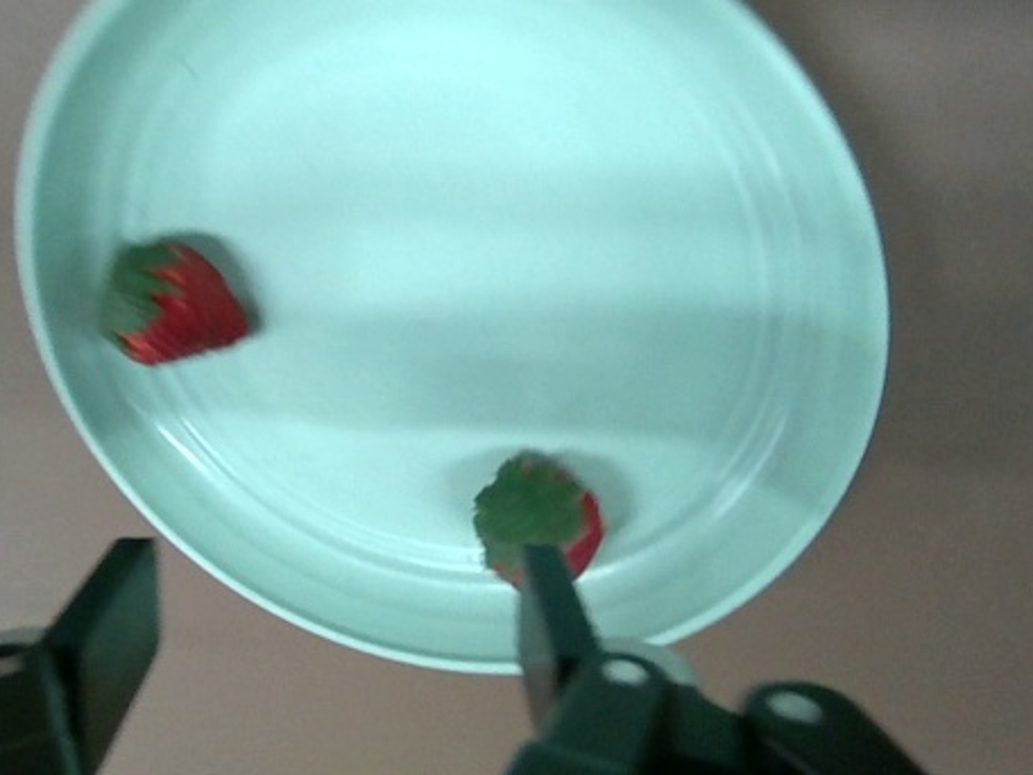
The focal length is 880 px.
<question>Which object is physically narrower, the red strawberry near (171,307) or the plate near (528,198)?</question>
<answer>the red strawberry</answer>
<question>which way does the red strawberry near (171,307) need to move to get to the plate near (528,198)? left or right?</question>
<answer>right</answer>
